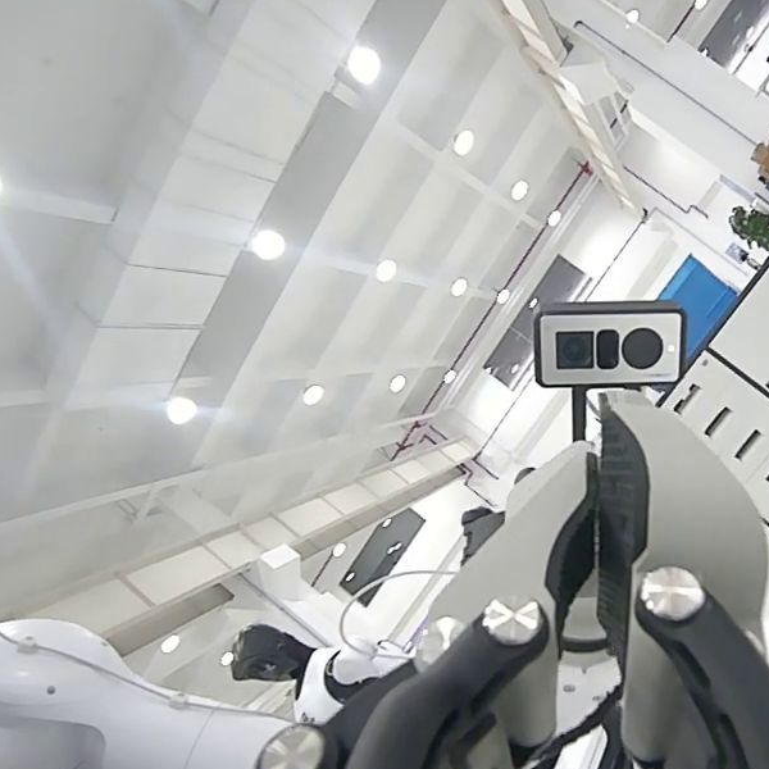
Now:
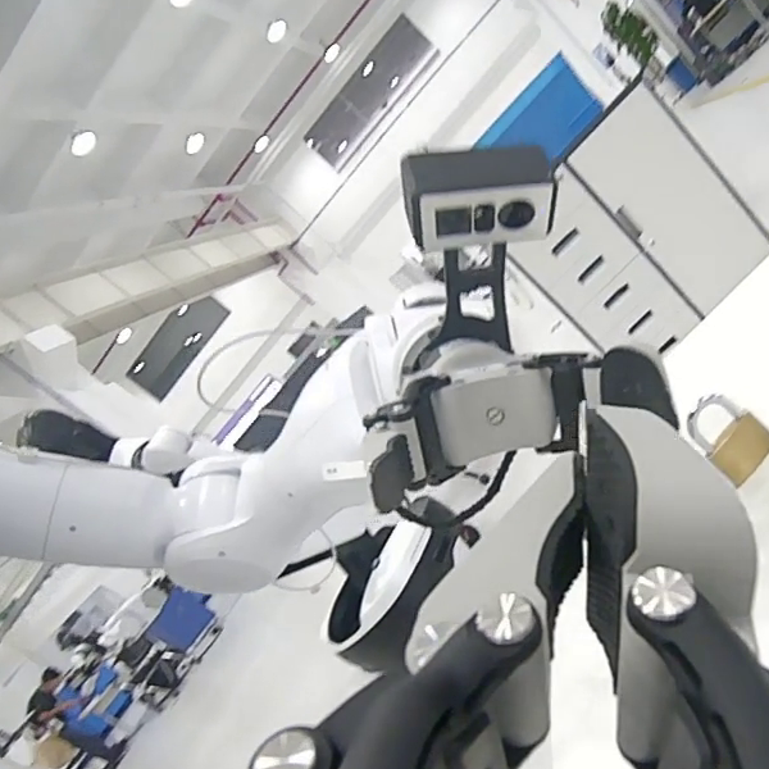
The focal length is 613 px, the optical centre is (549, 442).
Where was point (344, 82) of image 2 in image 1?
[514, 317]
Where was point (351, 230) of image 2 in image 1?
[525, 437]
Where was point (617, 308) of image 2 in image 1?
out of view
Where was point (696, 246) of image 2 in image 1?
out of view
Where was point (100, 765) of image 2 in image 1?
out of view
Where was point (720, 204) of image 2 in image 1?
out of view
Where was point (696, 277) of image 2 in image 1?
out of view
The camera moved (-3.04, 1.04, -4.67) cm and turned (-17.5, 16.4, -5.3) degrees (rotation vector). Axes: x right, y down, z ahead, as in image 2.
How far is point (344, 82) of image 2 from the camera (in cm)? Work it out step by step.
Same point in image 1: (514, 317)
Lens distortion: small
Without the rotation = (514, 317) rotated by (17.5, -16.4, 5.3) degrees = (336, 73)
Parallax in y = 73 − 82 = -9 px, too small to triangulate
Estimated depth ≈ 627.5 cm
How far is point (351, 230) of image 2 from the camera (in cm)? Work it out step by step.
Same point in image 1: (525, 437)
Lens distortion: small
Without the rotation = (525, 437) rotated by (17.5, -16.4, 5.3) degrees = (345, 225)
Parallax in x = 345 − 351 = -6 px, too small to triangulate
Estimated depth ≈ 672.4 cm
